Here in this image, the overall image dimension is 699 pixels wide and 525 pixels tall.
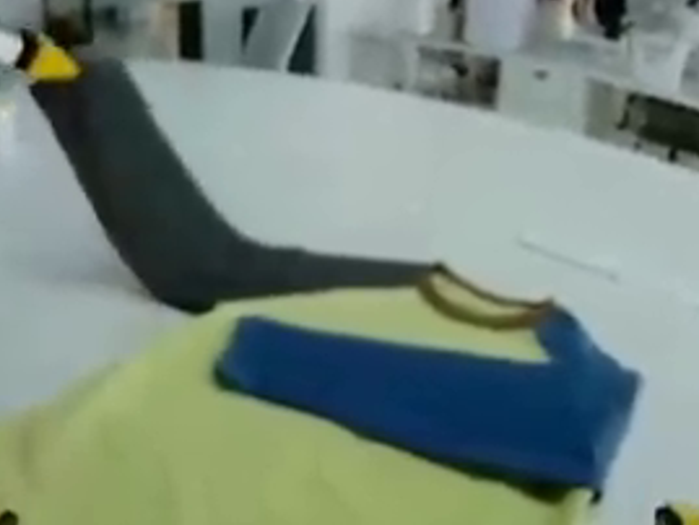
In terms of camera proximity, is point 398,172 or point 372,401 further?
point 398,172

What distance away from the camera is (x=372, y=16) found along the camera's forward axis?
3.104m

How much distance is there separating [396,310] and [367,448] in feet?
0.542

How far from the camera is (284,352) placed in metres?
0.423

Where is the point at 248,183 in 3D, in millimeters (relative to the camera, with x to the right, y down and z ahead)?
(-139, -110, 747)

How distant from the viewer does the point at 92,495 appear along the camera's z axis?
11.32 inches

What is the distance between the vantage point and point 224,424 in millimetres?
354

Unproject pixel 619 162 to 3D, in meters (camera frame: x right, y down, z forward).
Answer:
(0.519, -0.194, 0.958)

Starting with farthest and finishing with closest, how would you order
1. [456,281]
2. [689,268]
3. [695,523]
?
[689,268], [456,281], [695,523]

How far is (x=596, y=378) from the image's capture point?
40.3 cm

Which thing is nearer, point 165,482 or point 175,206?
point 165,482

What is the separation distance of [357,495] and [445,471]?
59mm

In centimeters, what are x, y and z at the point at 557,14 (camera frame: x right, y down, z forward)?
(171.0, -203.9, 397.1)

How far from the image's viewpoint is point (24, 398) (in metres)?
0.354

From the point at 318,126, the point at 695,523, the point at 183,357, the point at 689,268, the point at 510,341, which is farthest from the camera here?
the point at 318,126

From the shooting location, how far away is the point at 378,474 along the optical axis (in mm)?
324

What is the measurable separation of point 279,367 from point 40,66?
1.035 feet

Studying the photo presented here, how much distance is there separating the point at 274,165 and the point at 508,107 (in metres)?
1.958

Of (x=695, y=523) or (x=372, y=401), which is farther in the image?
(x=372, y=401)

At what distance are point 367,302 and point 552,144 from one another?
0.700 meters

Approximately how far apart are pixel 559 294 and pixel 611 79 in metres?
2.073

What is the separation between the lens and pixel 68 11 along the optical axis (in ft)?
19.842

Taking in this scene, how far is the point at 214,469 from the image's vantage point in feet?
1.043
